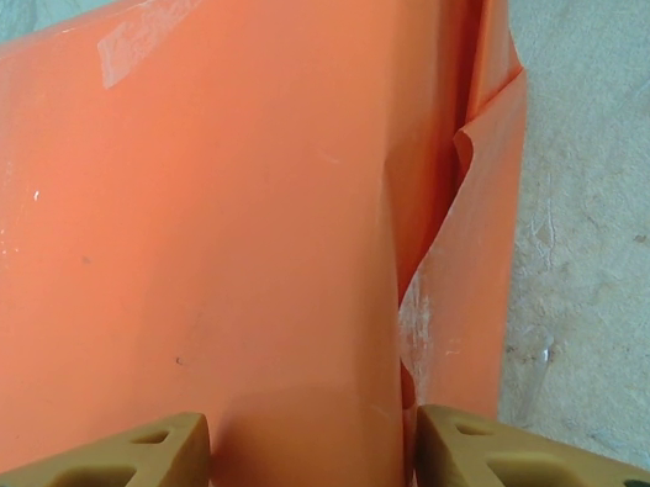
Question: The paper seen at (199, 232) and the surface at (561, 26): distance?
1: 0.067 m
2: 0.124 m
Answer: 2

Question: How far away does the paper seen at (199, 232) sit from the point where this was shot?
1: 0.014 m
2: 0.101 m
3: 0.027 m
4: 0.053 m
Answer: 2

Question: If I'm looking through this camera, how far away is the surface at (609, 302)?
1: 0.253 m
2: 0.126 m
Answer: 2

